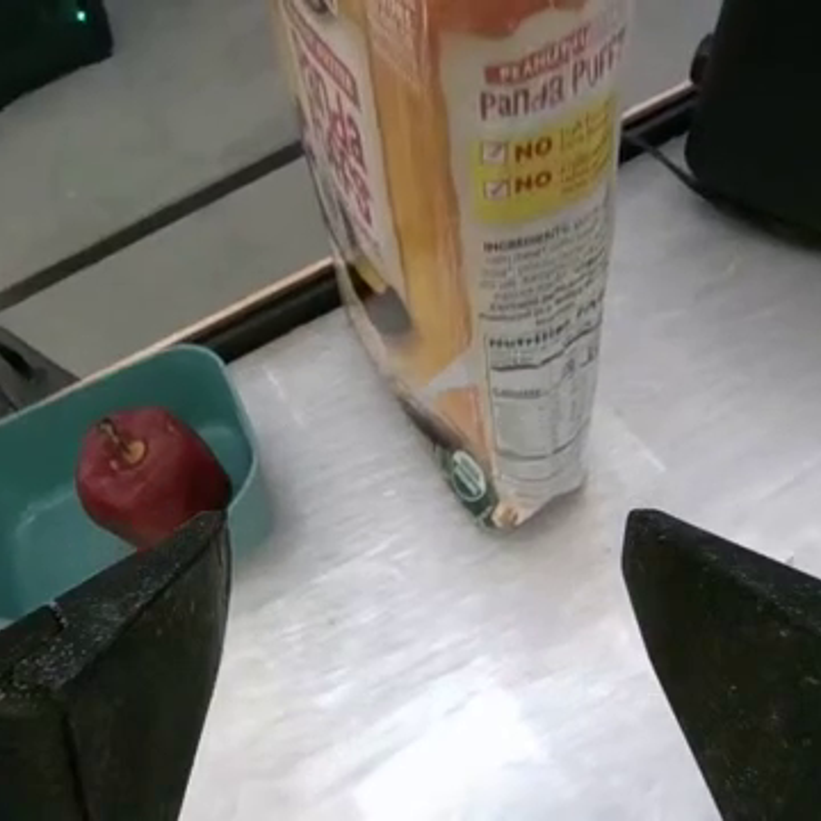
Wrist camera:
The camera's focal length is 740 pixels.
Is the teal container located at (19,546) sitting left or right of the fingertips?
left
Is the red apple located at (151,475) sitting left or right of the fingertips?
left
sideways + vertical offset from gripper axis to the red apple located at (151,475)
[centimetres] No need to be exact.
10 cm left / 7 cm down
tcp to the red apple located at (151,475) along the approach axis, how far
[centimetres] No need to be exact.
around 19 cm
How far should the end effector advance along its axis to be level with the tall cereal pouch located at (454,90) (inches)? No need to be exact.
around 3 in
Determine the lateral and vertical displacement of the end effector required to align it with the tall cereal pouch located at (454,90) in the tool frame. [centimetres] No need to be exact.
1 cm right / 7 cm up
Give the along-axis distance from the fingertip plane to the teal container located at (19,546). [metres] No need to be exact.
around 0.25 m
